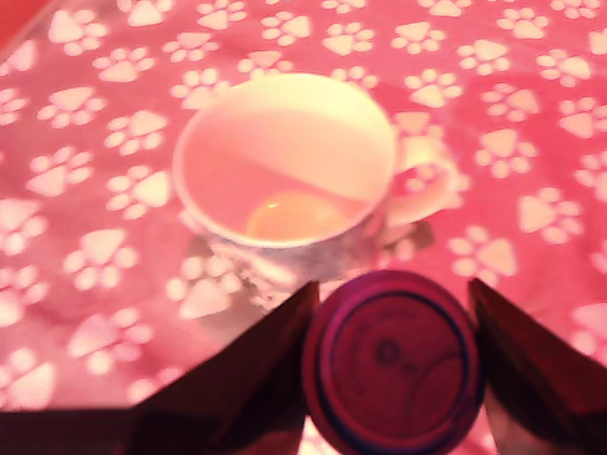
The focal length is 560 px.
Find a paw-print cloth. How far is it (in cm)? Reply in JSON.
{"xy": [512, 31], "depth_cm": 37.0}
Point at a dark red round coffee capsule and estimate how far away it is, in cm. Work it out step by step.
Location: (391, 373)
Edges: (303, 368), (479, 368)
Size in pixels = 479 - 303 = 176 px
Actual size ≈ 3.3 cm
Distance from the camera = focal length · actual size / size in pixels = 560 · 3.3 / 176 = 10.5 cm
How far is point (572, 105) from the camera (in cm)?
33.1
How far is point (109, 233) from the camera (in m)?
0.278
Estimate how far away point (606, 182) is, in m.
0.297
